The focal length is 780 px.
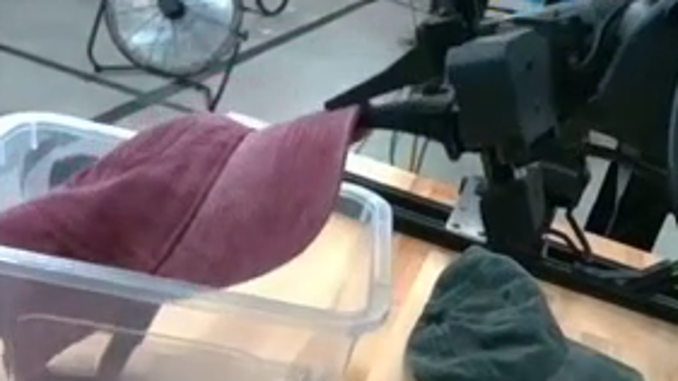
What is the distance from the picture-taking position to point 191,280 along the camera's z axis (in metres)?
0.44

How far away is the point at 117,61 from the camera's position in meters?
3.12

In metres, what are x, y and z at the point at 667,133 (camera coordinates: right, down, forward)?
(0.135, -0.025, 0.310)

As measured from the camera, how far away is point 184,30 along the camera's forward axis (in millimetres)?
3013

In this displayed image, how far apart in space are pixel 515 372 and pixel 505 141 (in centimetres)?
30.4

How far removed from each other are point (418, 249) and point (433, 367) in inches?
9.09

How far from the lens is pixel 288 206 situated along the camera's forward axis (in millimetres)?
431

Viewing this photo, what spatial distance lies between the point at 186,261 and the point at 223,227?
2.8cm

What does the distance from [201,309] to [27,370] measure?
0.11m

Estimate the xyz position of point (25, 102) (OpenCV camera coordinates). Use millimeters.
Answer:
(-933, -254, 2695)

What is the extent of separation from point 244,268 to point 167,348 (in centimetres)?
5.9

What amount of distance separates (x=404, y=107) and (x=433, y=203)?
1.667 ft

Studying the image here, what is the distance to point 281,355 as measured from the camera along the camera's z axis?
432mm

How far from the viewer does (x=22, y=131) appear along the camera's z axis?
0.55 m

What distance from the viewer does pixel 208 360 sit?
44.0 cm

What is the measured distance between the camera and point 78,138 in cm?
56.3

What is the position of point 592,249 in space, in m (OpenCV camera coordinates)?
(0.302, 0.068, 0.899)

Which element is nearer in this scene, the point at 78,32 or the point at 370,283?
the point at 370,283

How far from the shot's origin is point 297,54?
3603 millimetres
